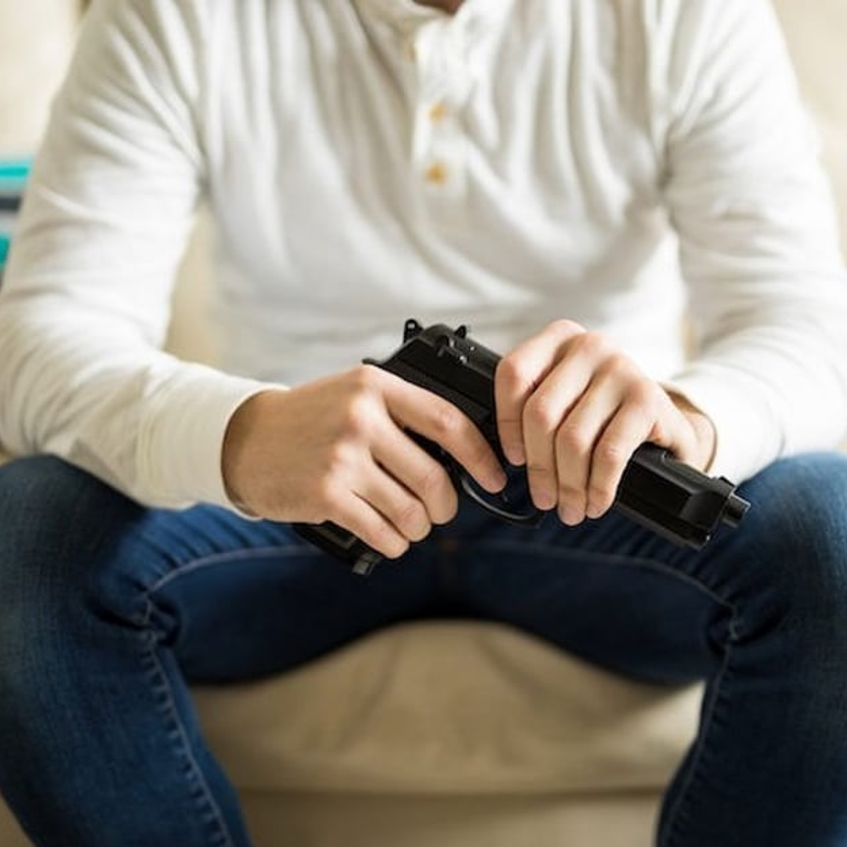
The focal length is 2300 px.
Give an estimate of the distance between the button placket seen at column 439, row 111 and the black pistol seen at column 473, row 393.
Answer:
~0.24 metres
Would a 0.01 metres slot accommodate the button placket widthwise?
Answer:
no
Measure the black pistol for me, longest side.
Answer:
~0.21 metres
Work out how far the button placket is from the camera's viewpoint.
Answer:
~1.37 metres
